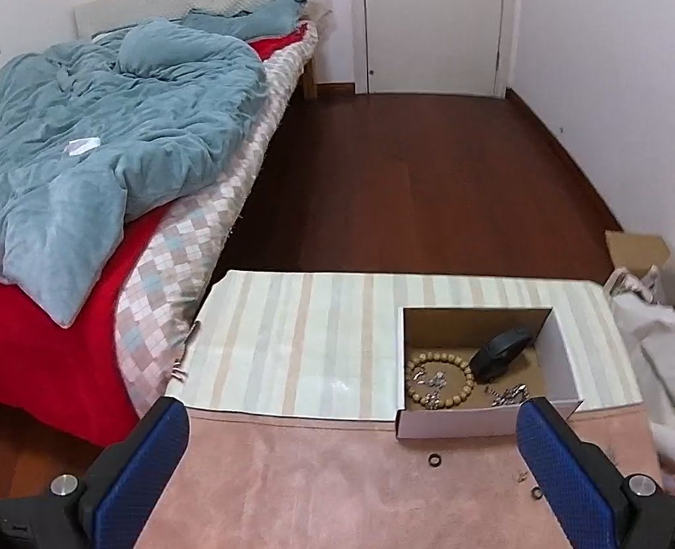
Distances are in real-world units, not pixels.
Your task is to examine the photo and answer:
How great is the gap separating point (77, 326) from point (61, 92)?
138.4 centimetres

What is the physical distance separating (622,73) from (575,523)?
1.526 m

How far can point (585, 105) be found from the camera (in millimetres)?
1322

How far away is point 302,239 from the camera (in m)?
1.314

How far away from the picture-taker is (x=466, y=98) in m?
2.228

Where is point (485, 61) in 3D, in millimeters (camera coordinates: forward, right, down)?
(2064, 877, -1289)

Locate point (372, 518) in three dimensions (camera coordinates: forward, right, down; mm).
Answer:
(327, 31, 228)

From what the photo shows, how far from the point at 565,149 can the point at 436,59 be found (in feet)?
3.246

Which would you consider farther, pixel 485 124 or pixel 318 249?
pixel 485 124

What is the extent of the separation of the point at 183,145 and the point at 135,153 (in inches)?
4.71

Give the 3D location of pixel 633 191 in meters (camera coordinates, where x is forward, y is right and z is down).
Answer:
(1.070, 0.995, -0.288)

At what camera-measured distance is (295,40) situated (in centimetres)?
156.7

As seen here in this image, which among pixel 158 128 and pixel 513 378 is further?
pixel 158 128

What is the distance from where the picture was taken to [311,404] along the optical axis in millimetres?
420

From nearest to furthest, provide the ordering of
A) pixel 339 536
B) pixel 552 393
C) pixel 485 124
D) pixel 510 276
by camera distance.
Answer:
pixel 339 536 < pixel 552 393 < pixel 510 276 < pixel 485 124

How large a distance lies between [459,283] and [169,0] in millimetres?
2311

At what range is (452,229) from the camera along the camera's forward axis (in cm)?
132.0

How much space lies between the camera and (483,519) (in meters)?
0.313

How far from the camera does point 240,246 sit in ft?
4.279

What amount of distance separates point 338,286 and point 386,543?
1.092 feet

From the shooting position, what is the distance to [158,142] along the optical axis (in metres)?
0.620

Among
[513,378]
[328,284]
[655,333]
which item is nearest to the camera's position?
[513,378]
